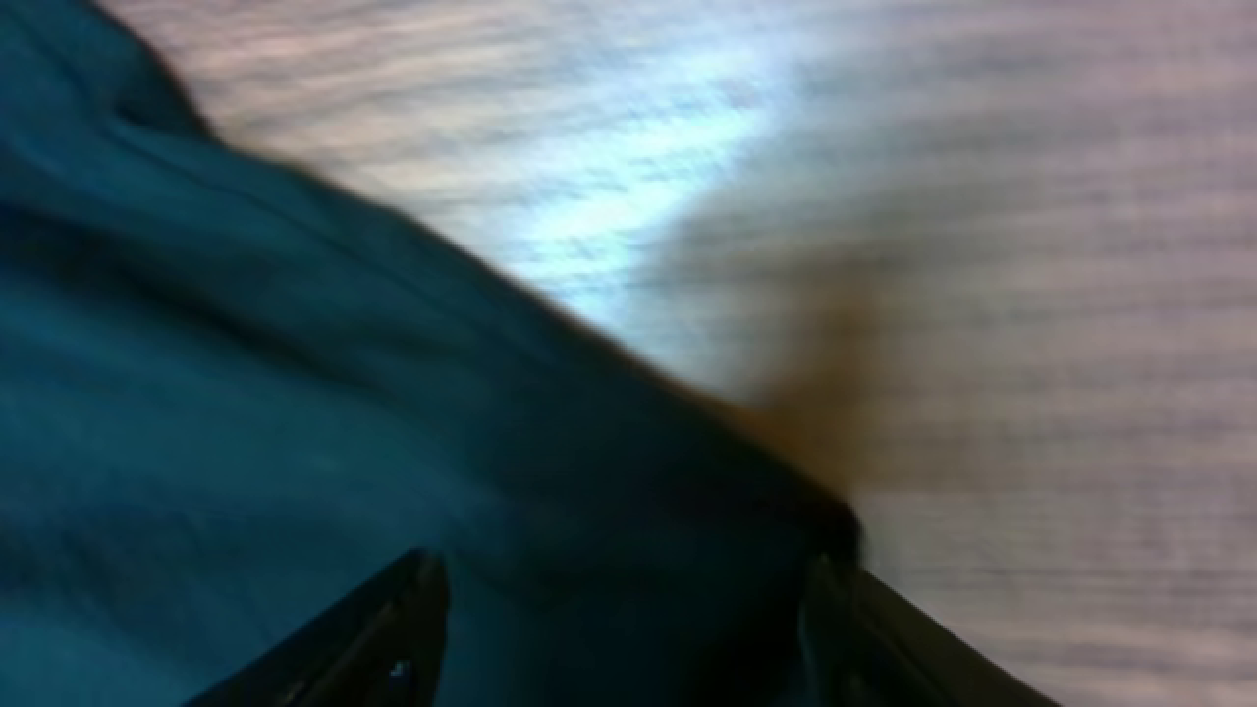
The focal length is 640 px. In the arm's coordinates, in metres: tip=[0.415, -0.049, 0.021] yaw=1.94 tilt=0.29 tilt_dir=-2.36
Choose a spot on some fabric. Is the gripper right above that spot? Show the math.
Fabric: pixel (299, 403)
Spot straight below the gripper: (637, 518)
Gap right in the picture ~ -0.067 m
Gap up in the picture ~ 0.019 m
Picture right, in the arm's axes = (cos(yaw), sin(yaw)) = (cos(1.94), sin(1.94)) = (-0.361, 0.933)
Picture up, in the arm's axes = (-sin(yaw), cos(yaw)) = (-0.933, -0.361)
Move = gap right * picture right + gap up * picture up = -0.067 * (-0.361, 0.933) + 0.019 * (-0.933, -0.361) = (0.006, -0.069) m
Target = tip + move = (0.415, -0.049) + (0.006, -0.069) = (0.421, -0.118) m
Length of the move = sqrt(0.006**2 + (-0.069)**2) = 0.069 m
Lined up (within 0.02 m)? 0.069 >= 0.02, so no
